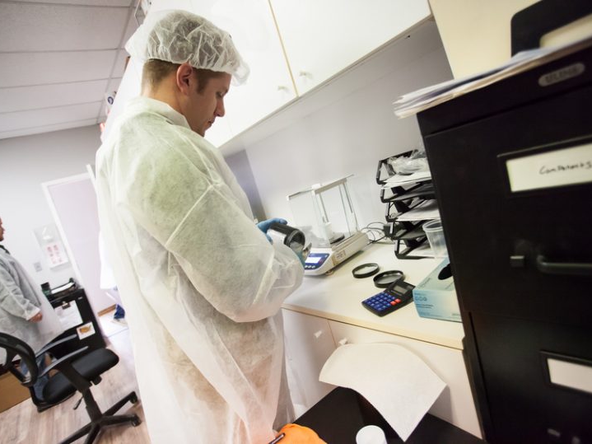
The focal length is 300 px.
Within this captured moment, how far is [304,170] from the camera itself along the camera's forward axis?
1.64 meters

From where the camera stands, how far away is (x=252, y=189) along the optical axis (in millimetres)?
2074

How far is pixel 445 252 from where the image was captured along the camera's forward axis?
3.15 feet

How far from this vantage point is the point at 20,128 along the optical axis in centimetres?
349

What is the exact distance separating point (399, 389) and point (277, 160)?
1428 millimetres

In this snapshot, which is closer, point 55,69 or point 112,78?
point 55,69

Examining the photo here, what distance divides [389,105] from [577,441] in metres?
1.10

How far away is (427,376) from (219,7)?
136 cm

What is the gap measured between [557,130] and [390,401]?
51 cm

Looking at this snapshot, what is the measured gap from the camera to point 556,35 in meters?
0.45

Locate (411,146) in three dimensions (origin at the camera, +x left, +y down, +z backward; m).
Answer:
(-0.46, -0.30, -1.19)

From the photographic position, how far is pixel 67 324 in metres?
2.79

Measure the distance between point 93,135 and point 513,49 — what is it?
493 cm

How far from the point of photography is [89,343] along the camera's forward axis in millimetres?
3051

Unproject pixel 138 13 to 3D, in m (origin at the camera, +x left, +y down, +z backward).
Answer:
(1.08, -1.43, -2.04)

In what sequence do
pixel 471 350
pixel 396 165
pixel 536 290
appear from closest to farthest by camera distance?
pixel 536 290, pixel 471 350, pixel 396 165

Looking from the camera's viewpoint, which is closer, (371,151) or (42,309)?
(371,151)

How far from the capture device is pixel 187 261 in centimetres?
61

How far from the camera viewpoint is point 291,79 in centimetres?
98

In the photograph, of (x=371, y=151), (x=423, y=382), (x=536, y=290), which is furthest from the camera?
(x=371, y=151)

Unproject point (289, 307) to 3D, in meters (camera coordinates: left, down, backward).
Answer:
(0.02, 0.30, -1.03)

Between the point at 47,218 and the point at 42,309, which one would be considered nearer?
the point at 42,309

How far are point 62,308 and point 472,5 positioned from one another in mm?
3816
